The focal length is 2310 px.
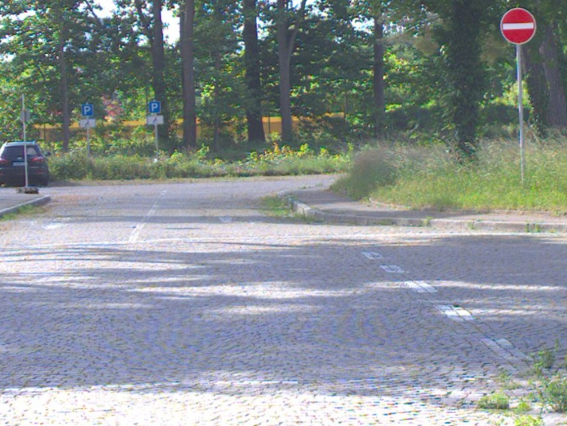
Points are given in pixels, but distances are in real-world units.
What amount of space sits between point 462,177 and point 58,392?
2835 centimetres

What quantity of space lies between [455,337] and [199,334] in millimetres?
1888

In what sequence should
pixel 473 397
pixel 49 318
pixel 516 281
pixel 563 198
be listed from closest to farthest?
1. pixel 473 397
2. pixel 49 318
3. pixel 516 281
4. pixel 563 198

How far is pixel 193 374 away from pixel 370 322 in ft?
12.5

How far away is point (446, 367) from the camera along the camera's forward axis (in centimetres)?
1451

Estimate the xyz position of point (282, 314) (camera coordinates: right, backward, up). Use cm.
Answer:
(-1, -1873, -81)

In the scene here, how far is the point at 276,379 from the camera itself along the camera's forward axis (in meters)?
13.9

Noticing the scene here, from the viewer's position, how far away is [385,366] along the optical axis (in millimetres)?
14691

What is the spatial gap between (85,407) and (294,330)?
4.57m

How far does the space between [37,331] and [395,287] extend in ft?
16.3

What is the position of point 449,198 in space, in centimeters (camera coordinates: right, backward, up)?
(292, -4078, 25)

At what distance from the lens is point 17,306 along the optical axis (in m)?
20.5

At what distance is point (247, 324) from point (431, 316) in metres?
1.54

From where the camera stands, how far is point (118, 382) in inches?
547

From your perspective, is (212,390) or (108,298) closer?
(212,390)

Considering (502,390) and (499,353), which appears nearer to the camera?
(502,390)

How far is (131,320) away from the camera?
1836 cm

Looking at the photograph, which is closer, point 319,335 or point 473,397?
point 473,397

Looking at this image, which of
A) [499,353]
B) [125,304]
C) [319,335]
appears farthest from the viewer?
[125,304]

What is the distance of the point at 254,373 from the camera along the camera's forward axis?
14.2m

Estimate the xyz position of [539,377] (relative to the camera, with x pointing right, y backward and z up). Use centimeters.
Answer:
(154, -1405, -98)

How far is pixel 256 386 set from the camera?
44.4ft

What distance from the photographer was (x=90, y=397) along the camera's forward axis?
13250mm
